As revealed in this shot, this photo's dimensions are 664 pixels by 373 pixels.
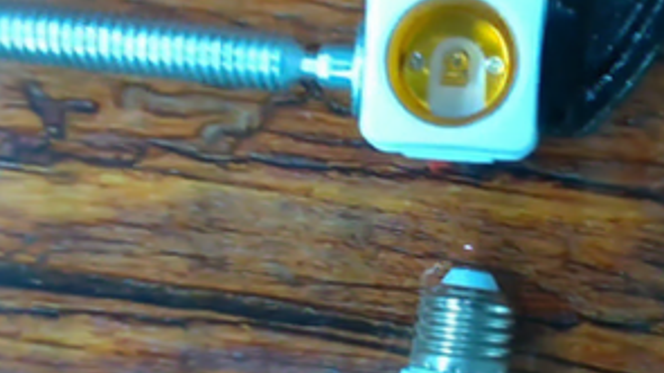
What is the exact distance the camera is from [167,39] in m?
0.254

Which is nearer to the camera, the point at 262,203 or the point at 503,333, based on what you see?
the point at 503,333

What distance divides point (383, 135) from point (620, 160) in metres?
0.076

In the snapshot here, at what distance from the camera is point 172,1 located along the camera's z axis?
274mm

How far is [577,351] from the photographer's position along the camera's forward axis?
0.274 metres

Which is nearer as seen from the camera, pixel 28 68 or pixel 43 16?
pixel 43 16

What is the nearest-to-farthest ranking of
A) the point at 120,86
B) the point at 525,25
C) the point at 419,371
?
1. the point at 525,25
2. the point at 419,371
3. the point at 120,86

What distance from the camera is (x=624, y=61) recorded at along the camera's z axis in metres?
0.242

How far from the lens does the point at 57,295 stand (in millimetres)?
293

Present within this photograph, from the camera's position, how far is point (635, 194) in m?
0.265

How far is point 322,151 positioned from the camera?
27.5 centimetres

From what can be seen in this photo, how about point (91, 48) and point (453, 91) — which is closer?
point (453, 91)

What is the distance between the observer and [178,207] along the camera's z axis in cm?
28.3

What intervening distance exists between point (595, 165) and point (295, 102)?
82mm

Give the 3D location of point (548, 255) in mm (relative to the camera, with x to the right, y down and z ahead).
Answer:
(58, 19, 271)

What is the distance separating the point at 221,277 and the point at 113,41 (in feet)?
0.232

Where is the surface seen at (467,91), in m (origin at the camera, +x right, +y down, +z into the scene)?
(0.031, -0.022, 0.234)

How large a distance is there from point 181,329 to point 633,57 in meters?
0.143

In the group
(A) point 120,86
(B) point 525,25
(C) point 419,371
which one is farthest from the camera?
(A) point 120,86

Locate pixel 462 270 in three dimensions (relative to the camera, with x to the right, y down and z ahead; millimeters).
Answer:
(34, 22, 264)

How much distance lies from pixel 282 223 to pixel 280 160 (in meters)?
0.017

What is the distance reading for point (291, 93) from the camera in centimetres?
27.4
